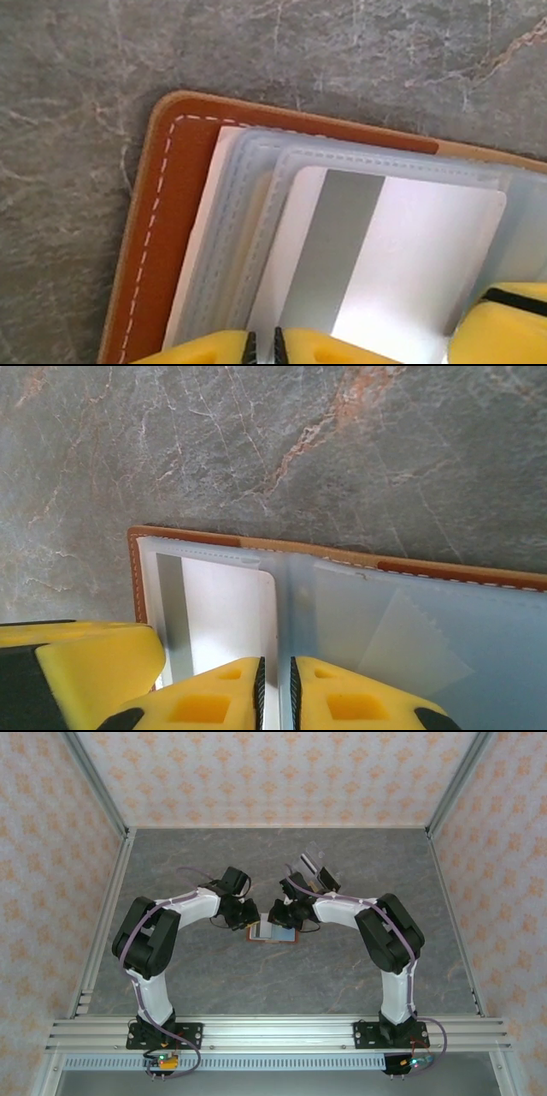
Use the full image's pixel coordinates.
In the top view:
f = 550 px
How far forward of the tool tip is the thin white credit card seen at 404,246, along the tool axis (centimeters)? 2.1 centimetres
side-to-side offset of the open brown-rimmed grey-blue card holder seen at 151,232 from fingertips
Measure in centimeters. left 1.8 centimetres
Give the two-axis move, ignoring depth, that centers the gripper on the thin white credit card seen at 404,246. Measure in centimeters. right 2.8 centimetres and up 0.7 centimetres
Where is the open brown-rimmed grey-blue card holder seen at 151,232 vertically relative to where my hand is pointing, in the wrist camera image (centimeters)? up 2.3 centimetres
